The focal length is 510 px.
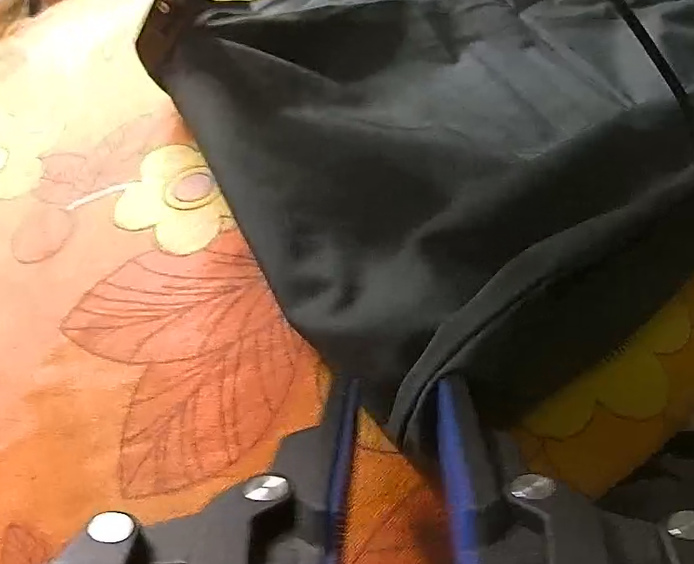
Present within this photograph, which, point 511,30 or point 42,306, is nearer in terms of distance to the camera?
point 42,306

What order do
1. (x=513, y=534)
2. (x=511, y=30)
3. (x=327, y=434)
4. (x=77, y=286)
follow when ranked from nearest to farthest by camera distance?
(x=513, y=534), (x=327, y=434), (x=77, y=286), (x=511, y=30)

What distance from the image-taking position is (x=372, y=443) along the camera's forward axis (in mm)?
137

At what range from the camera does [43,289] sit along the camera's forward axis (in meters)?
0.17

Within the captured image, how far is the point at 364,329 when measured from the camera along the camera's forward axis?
14.4 centimetres

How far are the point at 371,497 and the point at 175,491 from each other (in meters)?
0.05

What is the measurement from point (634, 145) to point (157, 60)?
208 millimetres

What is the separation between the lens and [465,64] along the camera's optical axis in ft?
0.78

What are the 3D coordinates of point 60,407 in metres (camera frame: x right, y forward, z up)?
(-0.093, 0.144, -0.041)

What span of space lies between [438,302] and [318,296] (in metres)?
0.04

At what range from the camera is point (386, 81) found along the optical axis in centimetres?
22.5

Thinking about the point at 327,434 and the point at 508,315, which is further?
the point at 508,315

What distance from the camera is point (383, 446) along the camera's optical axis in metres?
0.14

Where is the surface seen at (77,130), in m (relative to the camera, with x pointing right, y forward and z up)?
(-0.144, 0.235, 0.077)

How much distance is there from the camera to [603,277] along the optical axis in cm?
14.6

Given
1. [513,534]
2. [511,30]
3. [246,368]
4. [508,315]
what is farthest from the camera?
[511,30]

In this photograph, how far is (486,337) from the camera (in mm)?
128

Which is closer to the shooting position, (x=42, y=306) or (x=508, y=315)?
(x=508, y=315)

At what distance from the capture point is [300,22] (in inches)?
9.14

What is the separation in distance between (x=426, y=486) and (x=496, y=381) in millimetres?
34

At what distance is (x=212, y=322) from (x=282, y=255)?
3.2 centimetres

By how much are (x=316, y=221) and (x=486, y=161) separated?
0.07 m

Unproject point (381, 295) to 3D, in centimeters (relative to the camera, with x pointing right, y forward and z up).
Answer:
(1.0, 15.1, -0.4)
